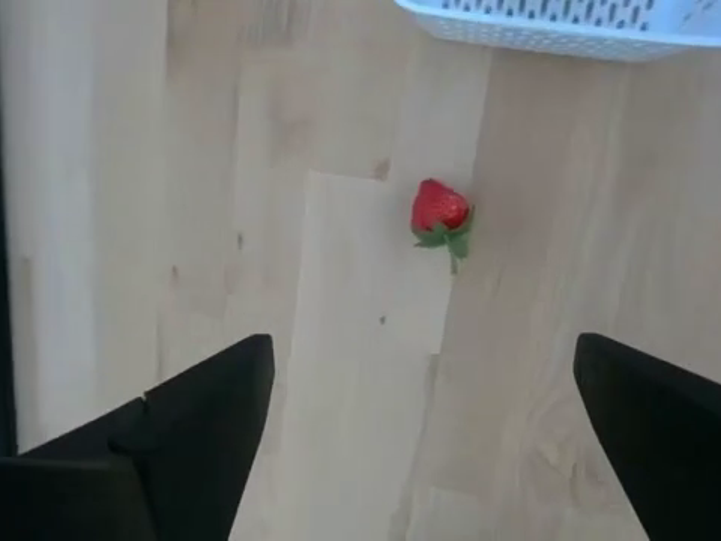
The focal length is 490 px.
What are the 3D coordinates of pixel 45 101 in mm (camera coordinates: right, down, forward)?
(-196, -105, 312)

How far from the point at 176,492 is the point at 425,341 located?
236mm

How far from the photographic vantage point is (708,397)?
2.82 inches

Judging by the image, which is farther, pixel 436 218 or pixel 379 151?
pixel 379 151

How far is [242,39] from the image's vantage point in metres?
0.280

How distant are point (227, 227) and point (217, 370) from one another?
0.754 ft

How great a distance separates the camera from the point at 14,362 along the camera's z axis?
35.8 centimetres

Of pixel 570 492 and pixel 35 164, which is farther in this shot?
pixel 35 164

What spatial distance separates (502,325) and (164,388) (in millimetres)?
234

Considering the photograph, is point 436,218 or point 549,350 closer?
point 436,218

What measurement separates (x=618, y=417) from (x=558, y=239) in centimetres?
19.4

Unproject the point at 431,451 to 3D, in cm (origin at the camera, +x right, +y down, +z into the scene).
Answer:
(4.6, 11.6, 30.8)

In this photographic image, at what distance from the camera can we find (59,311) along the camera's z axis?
1.121 ft

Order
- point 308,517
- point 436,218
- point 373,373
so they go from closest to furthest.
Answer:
1. point 436,218
2. point 373,373
3. point 308,517

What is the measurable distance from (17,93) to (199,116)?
0.403 feet

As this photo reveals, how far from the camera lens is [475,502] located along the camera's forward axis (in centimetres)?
30.9

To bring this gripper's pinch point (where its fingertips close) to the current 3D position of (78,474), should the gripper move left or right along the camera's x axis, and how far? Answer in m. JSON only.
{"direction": "left", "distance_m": 0.044}

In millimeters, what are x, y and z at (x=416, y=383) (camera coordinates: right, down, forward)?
(35, 71, 300)

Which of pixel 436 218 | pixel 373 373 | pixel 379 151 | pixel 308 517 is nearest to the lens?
pixel 436 218

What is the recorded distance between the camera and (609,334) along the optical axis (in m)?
0.271

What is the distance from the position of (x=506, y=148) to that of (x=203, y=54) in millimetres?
182

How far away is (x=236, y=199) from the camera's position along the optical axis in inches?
11.82

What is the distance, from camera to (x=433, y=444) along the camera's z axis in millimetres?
306

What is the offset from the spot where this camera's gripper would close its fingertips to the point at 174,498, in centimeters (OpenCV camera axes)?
(-4.1, 1.1, -4.1)

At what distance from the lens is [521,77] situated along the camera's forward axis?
0.254m

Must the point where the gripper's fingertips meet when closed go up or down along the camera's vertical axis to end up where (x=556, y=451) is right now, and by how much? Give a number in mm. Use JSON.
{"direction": "down", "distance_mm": 91}

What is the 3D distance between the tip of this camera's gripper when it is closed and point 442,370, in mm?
194
